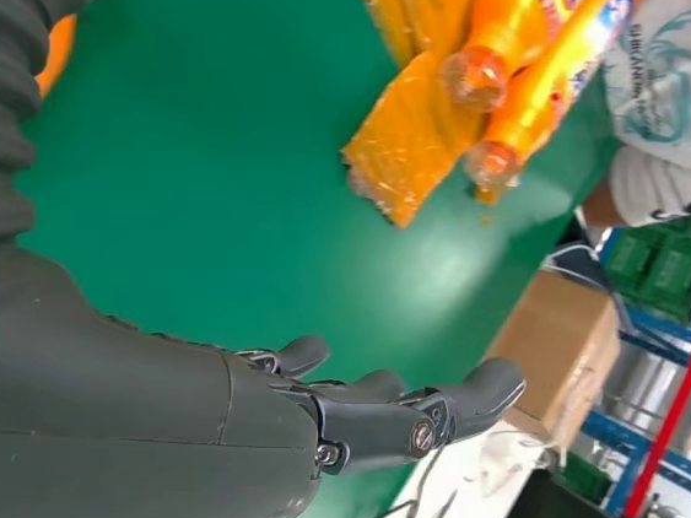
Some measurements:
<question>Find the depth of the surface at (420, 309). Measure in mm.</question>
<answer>599 millimeters</answer>
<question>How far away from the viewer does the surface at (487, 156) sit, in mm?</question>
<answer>523 millimeters</answer>
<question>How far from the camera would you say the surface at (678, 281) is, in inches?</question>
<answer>87.7 inches</answer>
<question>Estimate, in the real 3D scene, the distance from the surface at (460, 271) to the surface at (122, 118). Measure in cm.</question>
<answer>42.5 centimeters</answer>
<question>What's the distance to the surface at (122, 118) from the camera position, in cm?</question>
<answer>31.6 centimeters</answer>
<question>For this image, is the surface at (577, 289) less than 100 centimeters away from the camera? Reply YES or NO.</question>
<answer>YES</answer>
